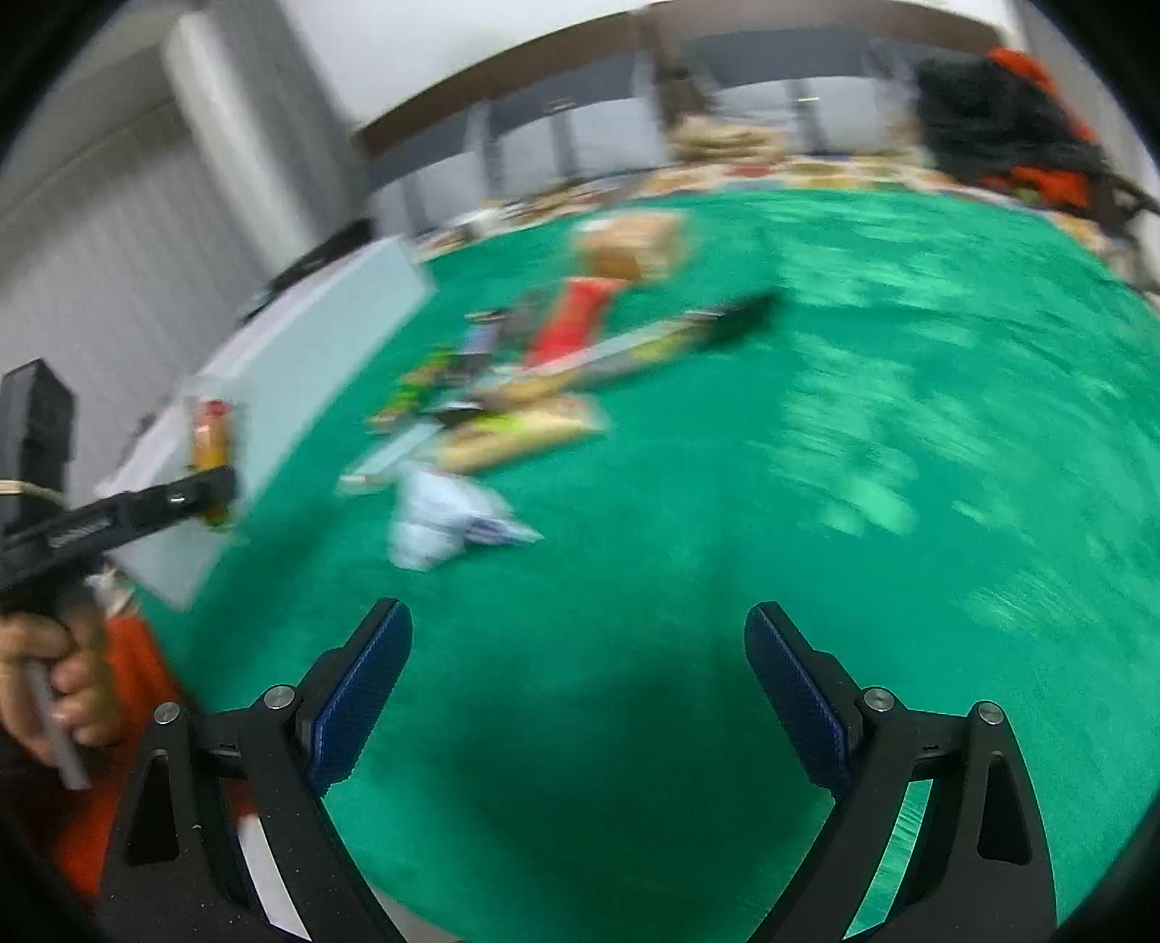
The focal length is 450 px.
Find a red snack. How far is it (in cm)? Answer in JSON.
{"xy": [578, 315], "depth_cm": 29.0}
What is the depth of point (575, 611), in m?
0.17
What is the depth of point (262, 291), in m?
1.34
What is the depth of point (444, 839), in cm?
11.7
